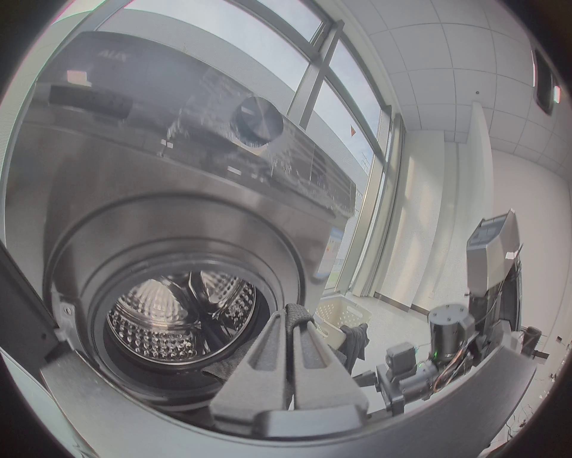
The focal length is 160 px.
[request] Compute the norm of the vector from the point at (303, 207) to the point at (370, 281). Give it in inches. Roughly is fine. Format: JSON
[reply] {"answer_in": 89}
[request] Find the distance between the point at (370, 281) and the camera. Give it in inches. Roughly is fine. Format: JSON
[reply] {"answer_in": 79}
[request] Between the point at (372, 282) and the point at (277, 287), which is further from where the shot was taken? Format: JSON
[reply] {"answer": "point at (372, 282)"}
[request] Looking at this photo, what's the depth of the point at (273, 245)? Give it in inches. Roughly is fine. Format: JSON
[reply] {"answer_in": 9}
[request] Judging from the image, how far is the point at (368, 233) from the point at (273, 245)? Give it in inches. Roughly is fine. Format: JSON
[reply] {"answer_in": 82}
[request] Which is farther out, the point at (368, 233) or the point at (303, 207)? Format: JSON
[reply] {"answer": "point at (368, 233)"}
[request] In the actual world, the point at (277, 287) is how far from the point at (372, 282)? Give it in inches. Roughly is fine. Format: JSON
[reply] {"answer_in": 93}
